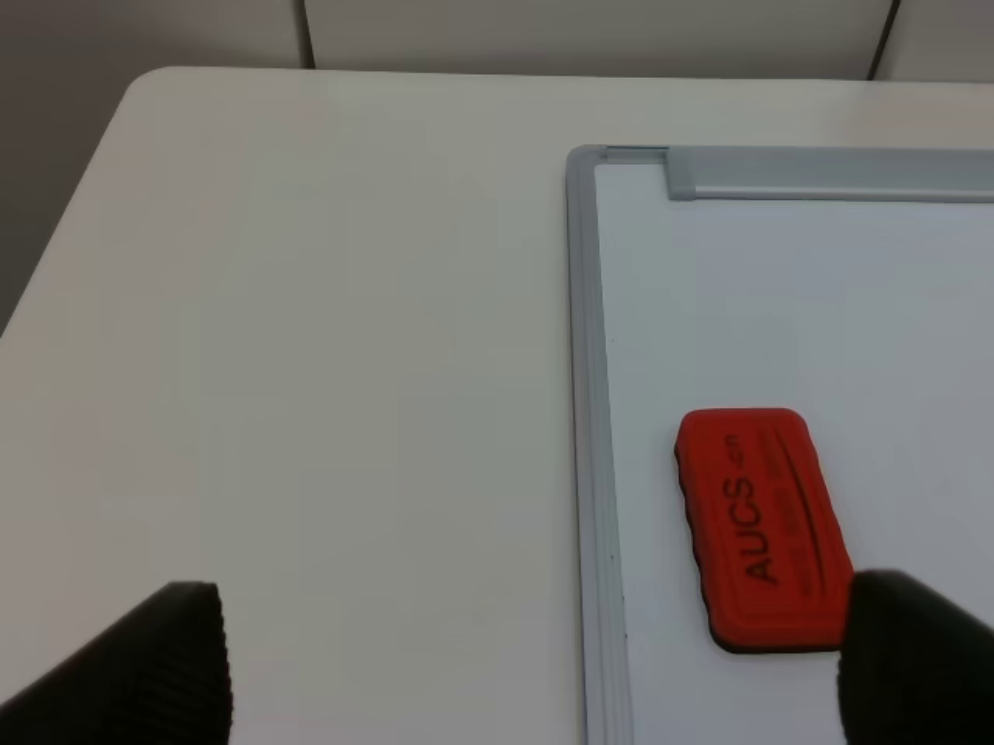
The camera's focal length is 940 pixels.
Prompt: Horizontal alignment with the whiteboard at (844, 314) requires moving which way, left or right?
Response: right

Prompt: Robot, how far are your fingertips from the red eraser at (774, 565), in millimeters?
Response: 270 mm

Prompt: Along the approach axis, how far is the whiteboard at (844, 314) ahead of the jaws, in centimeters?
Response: 36.7 cm

